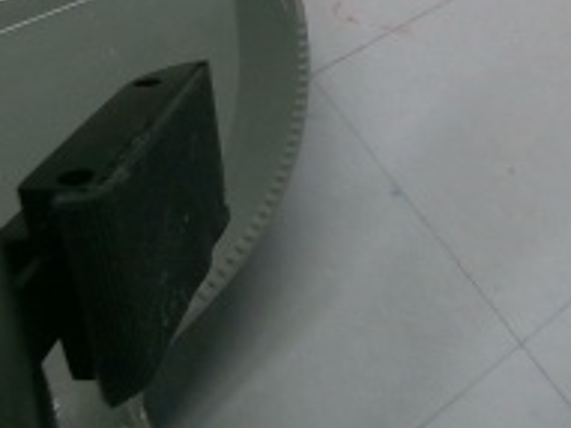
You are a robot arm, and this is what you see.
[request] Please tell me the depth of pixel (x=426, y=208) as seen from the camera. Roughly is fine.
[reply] It's roughly 17 centimeters from the lens.
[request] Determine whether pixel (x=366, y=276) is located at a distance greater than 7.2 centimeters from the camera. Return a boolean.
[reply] true
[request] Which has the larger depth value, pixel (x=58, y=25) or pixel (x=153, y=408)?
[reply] Pixel (x=58, y=25), it's more distant.
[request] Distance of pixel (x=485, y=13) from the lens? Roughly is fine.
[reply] About 19 centimeters from the camera.
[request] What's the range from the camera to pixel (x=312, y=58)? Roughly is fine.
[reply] The camera is 18 centimeters from pixel (x=312, y=58).
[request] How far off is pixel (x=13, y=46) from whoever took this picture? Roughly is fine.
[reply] The camera is 19 centimeters from pixel (x=13, y=46).
